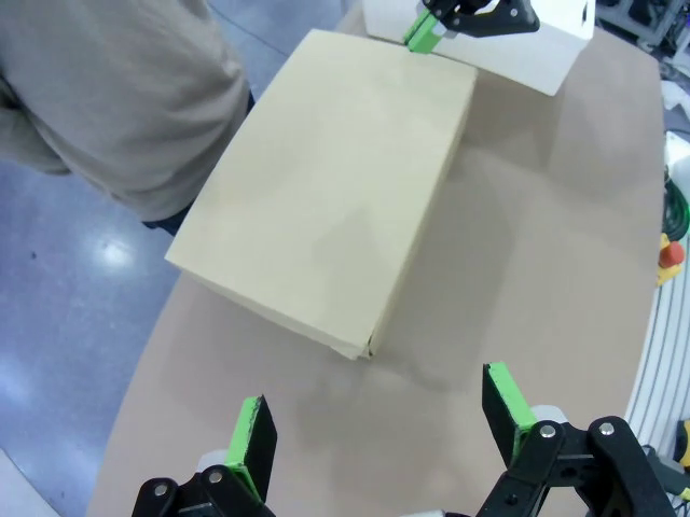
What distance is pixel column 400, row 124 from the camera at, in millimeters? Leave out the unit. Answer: 381
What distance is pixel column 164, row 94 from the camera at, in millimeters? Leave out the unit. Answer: 454
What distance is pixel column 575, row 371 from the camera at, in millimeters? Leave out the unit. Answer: 406
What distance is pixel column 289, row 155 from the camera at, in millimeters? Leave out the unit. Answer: 382
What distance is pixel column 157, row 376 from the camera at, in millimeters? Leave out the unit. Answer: 447
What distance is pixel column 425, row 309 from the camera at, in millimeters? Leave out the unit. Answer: 445
